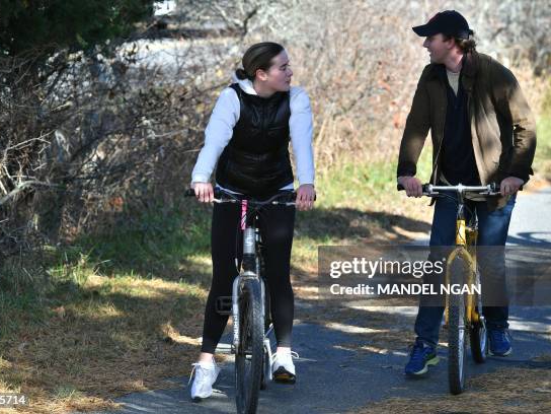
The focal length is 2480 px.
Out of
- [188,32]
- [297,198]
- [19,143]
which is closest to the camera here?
[297,198]

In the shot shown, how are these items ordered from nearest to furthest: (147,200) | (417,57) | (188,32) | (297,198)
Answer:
(297,198) < (147,200) < (188,32) < (417,57)

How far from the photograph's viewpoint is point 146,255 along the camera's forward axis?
21.9m

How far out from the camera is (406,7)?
36.9 m

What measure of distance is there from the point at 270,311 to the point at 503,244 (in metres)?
1.81

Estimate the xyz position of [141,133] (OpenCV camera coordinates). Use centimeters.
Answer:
(-127, -69, 2345)

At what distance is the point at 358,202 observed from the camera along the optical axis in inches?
1154

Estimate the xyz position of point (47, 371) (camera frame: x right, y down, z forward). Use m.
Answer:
(-1.34, 0.97, 14.57)

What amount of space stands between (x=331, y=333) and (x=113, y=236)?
20.5 ft

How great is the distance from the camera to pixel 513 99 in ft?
45.4

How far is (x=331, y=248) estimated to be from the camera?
2418 centimetres

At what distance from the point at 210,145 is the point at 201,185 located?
53 cm

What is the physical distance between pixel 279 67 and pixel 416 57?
74.8ft

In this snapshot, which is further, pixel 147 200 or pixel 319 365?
pixel 147 200

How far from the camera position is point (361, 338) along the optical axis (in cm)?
1678

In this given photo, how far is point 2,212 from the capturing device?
65.8ft

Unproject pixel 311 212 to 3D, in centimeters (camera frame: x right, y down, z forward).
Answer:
(40, 6, 2730)

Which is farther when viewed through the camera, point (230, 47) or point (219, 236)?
point (230, 47)

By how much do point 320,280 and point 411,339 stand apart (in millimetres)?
4983

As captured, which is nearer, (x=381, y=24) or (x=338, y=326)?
(x=338, y=326)

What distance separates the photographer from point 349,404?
13112mm

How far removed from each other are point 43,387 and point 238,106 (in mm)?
2194

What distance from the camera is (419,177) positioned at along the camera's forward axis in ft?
110
